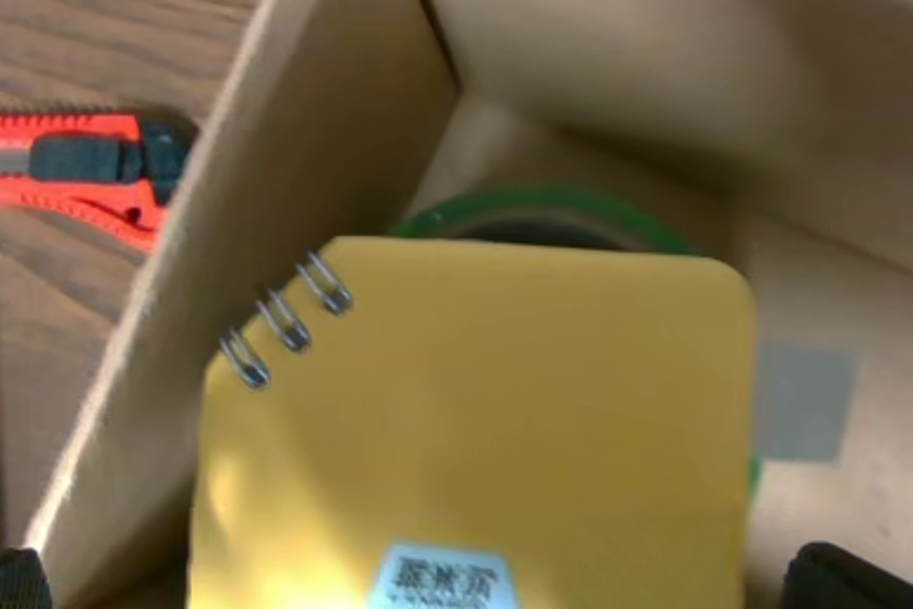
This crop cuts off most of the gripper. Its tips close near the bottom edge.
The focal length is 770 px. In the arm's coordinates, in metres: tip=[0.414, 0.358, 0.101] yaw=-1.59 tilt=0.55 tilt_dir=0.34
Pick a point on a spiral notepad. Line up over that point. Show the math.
Spiral notepad: pixel (475, 520)
Where the gripper would land: (431, 577)
Offset right in the image ≈ 0.006 m
Offset up in the image ≈ 0.008 m
Image right, in the arm's axes = (cos(yaw), sin(yaw)) = (cos(-1.59), sin(-1.59)) = (-0.019, -1.000)
Image up, in the arm's axes = (-sin(yaw), cos(yaw)) = (1.000, -0.019)
Move = offset right × image right + offset up × image up = 0.006 × (-0.019, -1.000) + 0.008 × (1.000, -0.019) = (0.008, -0.006) m
New position = tip + move = (0.414, 0.358) + (0.008, -0.006) = (0.422, 0.352) m
Length of the move = √(0.008² + (-0.006)²) = 0.010 m
Lined up before the move (within 0.02 m)? 0.010 < 0.02, so yes
